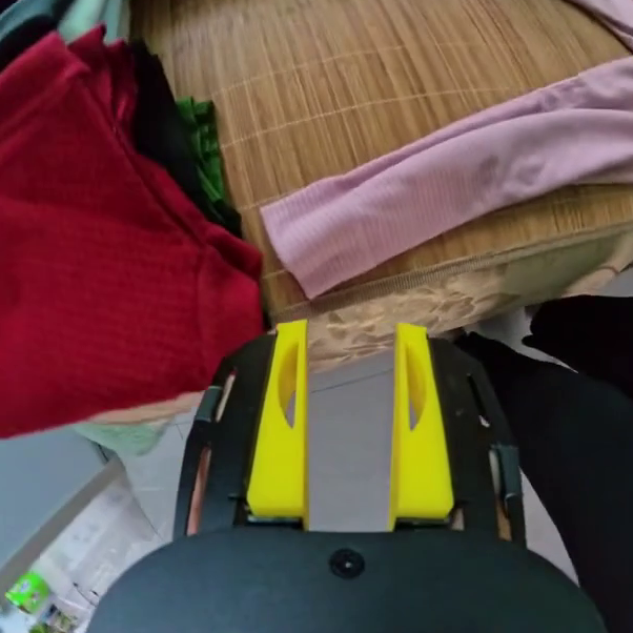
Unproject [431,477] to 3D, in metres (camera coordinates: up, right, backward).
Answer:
(-0.040, 0.028, -0.063)

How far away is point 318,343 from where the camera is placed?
1.102ft

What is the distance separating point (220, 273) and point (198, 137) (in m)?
0.188

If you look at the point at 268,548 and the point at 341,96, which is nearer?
the point at 268,548

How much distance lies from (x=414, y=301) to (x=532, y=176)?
0.215 m

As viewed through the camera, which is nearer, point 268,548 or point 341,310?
point 268,548

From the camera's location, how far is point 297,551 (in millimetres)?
46

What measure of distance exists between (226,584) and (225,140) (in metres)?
0.390

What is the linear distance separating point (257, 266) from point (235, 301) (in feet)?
0.215

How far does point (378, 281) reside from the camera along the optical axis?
322 millimetres

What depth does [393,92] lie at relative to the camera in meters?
0.289

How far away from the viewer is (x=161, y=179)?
21.2cm

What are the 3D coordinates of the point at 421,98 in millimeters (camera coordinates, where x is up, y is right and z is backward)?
(265, 118, -286)

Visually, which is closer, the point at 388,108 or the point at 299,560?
the point at 299,560

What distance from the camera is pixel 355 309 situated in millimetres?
329

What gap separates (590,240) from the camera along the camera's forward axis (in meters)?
0.283

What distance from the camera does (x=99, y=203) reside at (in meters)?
0.186

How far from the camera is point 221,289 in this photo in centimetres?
24.8

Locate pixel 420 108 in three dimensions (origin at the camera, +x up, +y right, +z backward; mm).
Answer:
(249, 116, -288)

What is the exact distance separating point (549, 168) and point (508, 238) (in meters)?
0.109

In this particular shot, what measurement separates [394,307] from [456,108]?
0.855 feet
